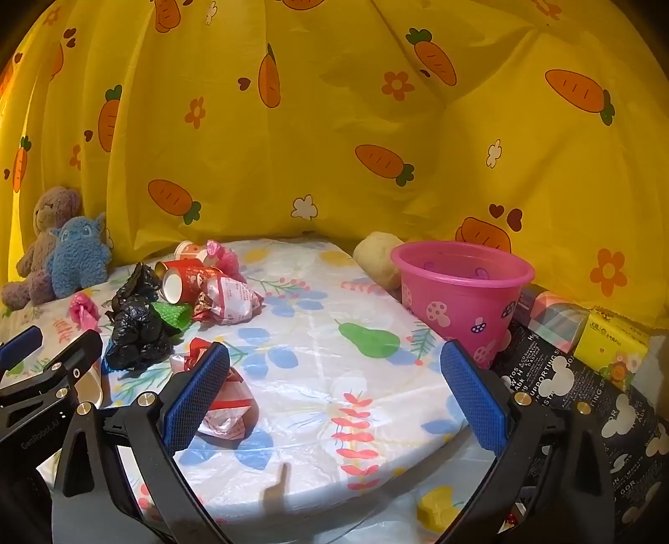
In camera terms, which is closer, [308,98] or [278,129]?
[278,129]

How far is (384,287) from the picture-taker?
58.8 cm

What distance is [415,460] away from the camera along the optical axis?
0.166 metres

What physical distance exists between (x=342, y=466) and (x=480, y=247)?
451 millimetres

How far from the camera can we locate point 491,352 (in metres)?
0.337

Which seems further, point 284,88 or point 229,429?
point 284,88

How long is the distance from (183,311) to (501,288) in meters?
0.421

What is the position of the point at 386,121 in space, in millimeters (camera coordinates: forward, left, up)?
(580, -142, 399)

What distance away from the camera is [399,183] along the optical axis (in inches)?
26.16

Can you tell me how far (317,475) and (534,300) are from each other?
0.456m

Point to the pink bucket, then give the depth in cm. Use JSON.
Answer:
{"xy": [459, 293], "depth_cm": 29.4}

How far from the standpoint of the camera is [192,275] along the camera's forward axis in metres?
0.328

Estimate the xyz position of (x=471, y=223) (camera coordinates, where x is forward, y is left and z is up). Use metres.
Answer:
(0.546, -0.333, 0.121)

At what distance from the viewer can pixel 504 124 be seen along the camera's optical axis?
40.3 centimetres

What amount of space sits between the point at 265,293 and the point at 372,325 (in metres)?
0.190

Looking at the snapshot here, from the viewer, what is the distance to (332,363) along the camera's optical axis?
27.5 cm

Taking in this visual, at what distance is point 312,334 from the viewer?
1.070 feet

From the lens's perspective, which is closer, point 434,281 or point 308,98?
point 434,281
